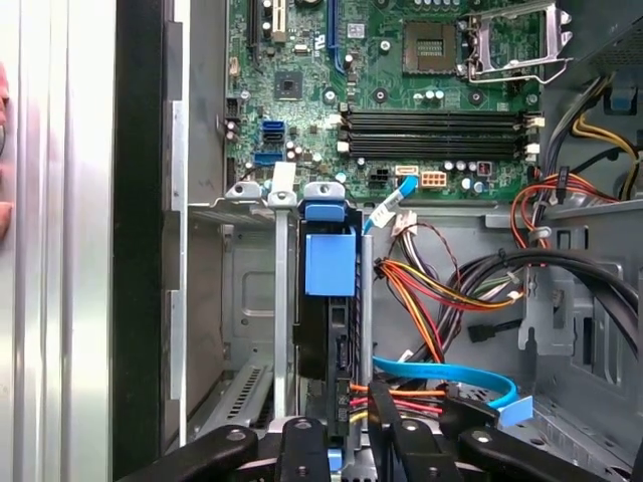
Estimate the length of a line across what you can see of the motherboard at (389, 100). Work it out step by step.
Actual size ≈ 24.0 cm
Opposite edges: (226, 100), (539, 100)
Apparent size = 539 - 226 = 313 px
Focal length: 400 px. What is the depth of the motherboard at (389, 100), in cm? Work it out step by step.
Distance = focal length * actual size / apparent size = 400 * 24.0 / 313 = 30.7 cm
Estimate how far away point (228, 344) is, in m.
0.320
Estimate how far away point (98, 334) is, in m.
0.329
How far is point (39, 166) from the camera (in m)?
0.328
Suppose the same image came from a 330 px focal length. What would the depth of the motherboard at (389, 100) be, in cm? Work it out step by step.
Distance = focal length * actual size / apparent size = 330 * 24.0 / 313 = 25.3 cm
